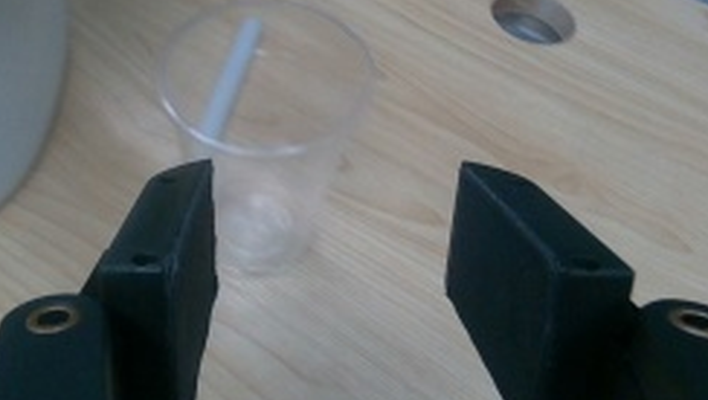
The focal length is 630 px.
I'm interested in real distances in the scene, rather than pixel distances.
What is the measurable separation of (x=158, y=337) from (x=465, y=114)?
27.6cm

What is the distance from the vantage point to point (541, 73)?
35.7 centimetres

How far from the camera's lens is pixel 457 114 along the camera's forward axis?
0.33 meters

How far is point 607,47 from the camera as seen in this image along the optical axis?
0.38 metres

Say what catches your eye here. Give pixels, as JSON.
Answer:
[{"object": "clear cup", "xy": [265, 128]}]

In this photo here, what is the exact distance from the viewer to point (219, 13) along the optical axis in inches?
8.32

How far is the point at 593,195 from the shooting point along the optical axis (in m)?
0.31

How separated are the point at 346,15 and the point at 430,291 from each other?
0.18m

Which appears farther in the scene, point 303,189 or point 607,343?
point 303,189

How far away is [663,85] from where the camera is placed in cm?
36.6

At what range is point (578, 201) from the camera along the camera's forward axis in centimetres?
30.8

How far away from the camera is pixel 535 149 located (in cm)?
32.3

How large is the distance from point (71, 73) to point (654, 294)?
0.953ft

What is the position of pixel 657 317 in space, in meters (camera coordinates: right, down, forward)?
(0.032, 0.013, 0.073)

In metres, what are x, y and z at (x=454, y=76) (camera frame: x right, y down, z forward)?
(0.052, -0.066, 0.345)

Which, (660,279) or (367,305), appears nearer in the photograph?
(367,305)

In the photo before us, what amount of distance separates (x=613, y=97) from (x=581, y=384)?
305mm
